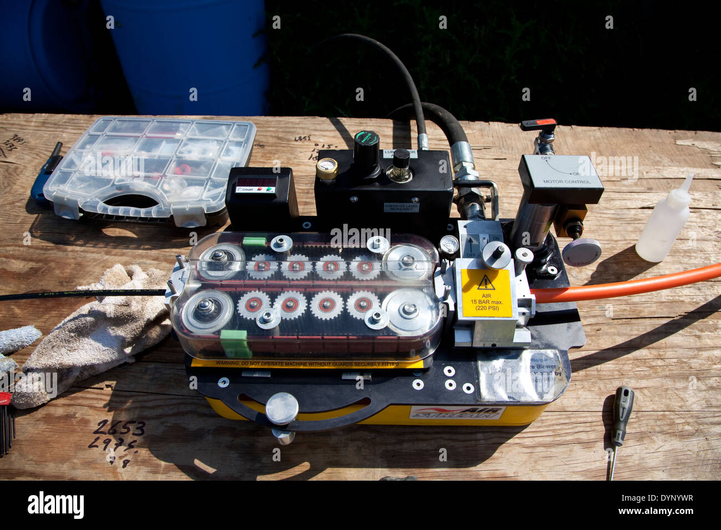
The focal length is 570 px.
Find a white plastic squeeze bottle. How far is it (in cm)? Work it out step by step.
Location: (665, 223)
Endpoints: (645, 259), (692, 174)
Apparent span = √((692 − 645)² + (259 − 174)²) = 97 px
Physical span ≈ 12.8 cm
Distance = focal length × physical span ÷ apparent span = 570 × 12.8 ÷ 97 = 75.2 cm
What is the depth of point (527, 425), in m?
0.65
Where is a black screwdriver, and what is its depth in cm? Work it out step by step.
Location: (620, 419)
Endpoints: (610, 479), (625, 385)
Apparent span = √((625 − 610)² + (479 − 385)²) = 95 px
Physical span ≈ 10.7 cm
Distance = focal length × physical span ÷ apparent span = 570 × 10.7 ÷ 95 = 64.2 cm
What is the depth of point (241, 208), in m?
0.67
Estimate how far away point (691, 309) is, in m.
0.74
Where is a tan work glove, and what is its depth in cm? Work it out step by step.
Location: (96, 336)
Endpoints: (12, 402), (168, 277)
Apparent span = √((168 − 12)² + (402 − 277)²) = 200 px
Physical span ≈ 23.5 cm
Distance = focal length × physical span ÷ apparent span = 570 × 23.5 ÷ 200 = 67.0 cm
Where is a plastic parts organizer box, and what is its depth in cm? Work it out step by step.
Location: (151, 169)
Endpoints: (44, 187), (249, 155)
Apparent span = √((249 − 44)² + (187 − 155)²) = 207 px
Physical span ≈ 30.4 cm
Distance = focal length × physical span ÷ apparent span = 570 × 30.4 ÷ 207 = 83.7 cm
